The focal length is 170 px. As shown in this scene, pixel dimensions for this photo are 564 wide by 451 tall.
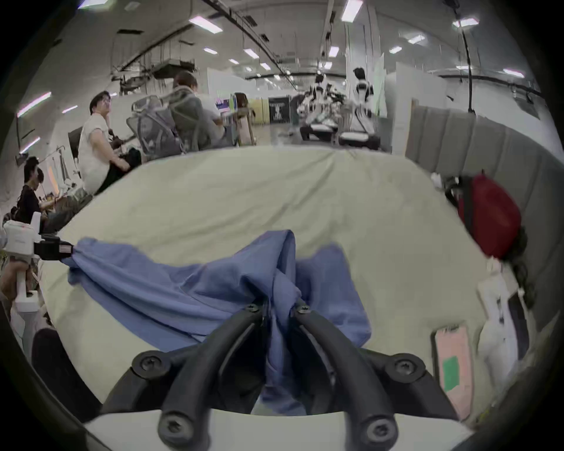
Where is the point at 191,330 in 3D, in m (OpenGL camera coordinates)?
(-0.095, -0.110, -0.138)

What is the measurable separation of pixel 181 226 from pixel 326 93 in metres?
3.731

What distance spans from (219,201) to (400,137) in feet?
10.278

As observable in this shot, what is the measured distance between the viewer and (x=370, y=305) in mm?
182

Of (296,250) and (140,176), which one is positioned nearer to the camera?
(296,250)

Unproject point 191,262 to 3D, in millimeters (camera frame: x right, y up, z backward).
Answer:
(-152, -61, -250)

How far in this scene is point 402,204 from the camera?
0.370m

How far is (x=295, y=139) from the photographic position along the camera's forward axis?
3566 mm

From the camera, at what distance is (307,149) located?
0.789 meters

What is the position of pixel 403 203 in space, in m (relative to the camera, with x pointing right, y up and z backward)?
(0.326, 0.059, -0.372)

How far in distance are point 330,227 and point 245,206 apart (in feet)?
0.638

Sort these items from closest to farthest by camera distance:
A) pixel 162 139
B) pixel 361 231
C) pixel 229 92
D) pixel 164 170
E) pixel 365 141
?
pixel 361 231, pixel 164 170, pixel 162 139, pixel 365 141, pixel 229 92

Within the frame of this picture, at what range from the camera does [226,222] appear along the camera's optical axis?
333 mm

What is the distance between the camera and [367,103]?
203.4 centimetres

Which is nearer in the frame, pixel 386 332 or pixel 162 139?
pixel 386 332

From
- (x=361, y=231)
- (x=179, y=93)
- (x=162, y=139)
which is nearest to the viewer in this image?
(x=361, y=231)

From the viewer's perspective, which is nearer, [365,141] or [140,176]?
[140,176]

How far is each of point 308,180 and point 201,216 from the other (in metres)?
0.311

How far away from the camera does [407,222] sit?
0.312 metres

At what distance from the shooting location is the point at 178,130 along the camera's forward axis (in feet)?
3.704

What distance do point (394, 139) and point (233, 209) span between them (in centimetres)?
308.9

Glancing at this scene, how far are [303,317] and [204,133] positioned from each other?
1566 mm

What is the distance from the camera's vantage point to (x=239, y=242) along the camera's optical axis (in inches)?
11.31
